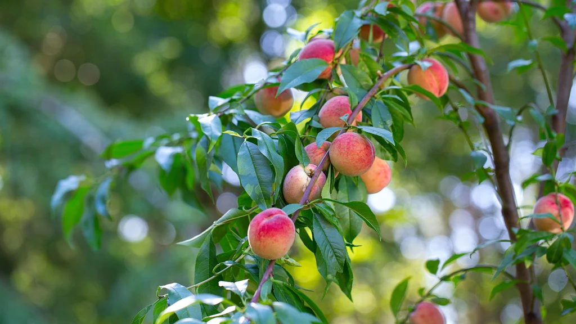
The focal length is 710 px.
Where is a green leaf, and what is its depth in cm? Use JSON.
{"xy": [207, 270], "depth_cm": 91.7}
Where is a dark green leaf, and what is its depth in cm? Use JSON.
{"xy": [256, 174], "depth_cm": 89.8}
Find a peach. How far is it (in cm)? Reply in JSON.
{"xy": [271, 234], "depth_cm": 82.1}
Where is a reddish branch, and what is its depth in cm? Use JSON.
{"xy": [327, 162], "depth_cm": 92.9}
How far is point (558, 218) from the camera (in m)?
1.23
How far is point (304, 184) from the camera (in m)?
0.90
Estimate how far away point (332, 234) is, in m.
0.87
